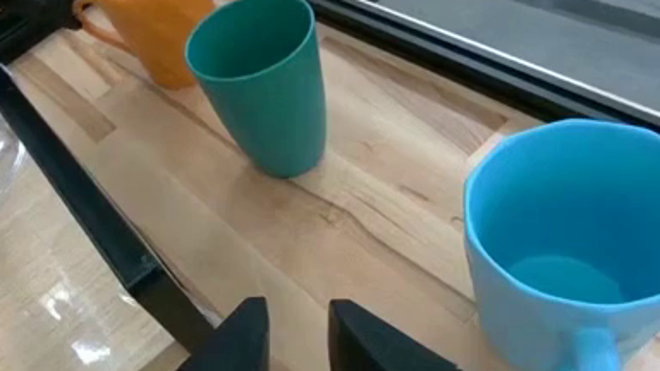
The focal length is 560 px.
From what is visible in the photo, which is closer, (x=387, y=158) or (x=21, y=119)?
(x=21, y=119)

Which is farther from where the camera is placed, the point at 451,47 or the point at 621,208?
the point at 451,47

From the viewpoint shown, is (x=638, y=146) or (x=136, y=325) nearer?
(x=136, y=325)

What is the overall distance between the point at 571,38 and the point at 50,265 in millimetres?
1678

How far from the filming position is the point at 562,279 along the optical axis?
29.7 cm

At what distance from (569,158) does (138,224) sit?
0.902 ft

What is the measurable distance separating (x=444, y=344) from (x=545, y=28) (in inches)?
61.79

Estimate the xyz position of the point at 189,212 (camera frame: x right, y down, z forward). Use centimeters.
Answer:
(-9.9, 1.9, 38.6)

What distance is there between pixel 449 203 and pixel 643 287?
0.11m

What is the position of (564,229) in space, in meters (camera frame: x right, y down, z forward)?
(0.112, 0.022, 0.286)

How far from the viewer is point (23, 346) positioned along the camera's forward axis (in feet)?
0.56

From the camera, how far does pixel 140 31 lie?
42.5 cm

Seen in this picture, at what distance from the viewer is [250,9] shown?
35.4cm

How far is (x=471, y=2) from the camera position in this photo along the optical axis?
5.968 feet

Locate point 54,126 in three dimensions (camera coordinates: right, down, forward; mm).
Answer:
(-246, -54, 478)

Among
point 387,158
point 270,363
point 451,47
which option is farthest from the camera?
point 451,47

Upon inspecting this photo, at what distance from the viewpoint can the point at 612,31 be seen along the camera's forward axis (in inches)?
63.69

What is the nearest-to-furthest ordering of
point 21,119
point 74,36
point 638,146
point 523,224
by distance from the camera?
point 21,119 → point 638,146 → point 523,224 → point 74,36

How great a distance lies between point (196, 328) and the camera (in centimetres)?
16.2

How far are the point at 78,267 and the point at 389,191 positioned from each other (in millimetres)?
219

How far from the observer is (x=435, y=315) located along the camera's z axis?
307 millimetres

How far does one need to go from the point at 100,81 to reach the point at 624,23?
1.53 meters

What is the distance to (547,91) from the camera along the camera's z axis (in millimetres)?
374
